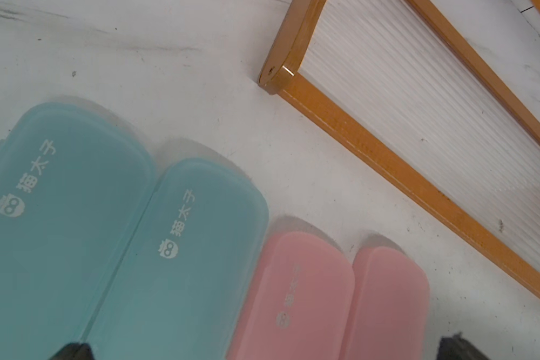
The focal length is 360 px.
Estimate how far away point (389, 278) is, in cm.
28.5
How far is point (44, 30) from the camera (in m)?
0.202
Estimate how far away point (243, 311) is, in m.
0.227
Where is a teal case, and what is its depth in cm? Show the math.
Location: (167, 317)
Edges: (103, 302), (228, 343)
Apparent size = √((228 - 103)² + (343 - 302)²) = 132 px
Real size ≈ 7.4 cm
Depth = focal length × real size / apparent size = 360 × 7.4 / 132 = 20.2 cm
